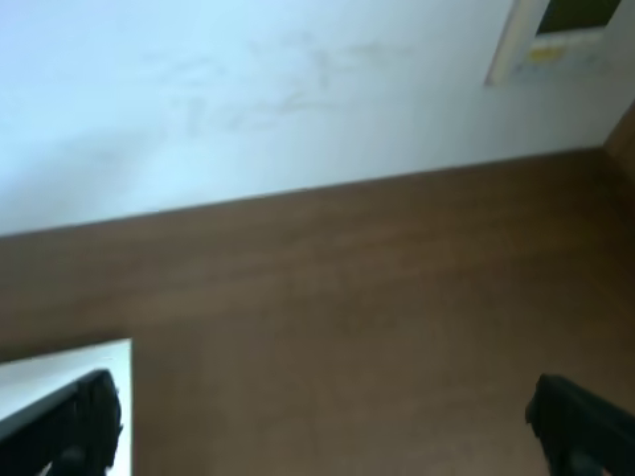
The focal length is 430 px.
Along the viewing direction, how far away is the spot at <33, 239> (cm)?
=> 51.7
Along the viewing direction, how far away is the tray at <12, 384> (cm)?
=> 36.9
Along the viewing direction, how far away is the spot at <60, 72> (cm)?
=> 38.1
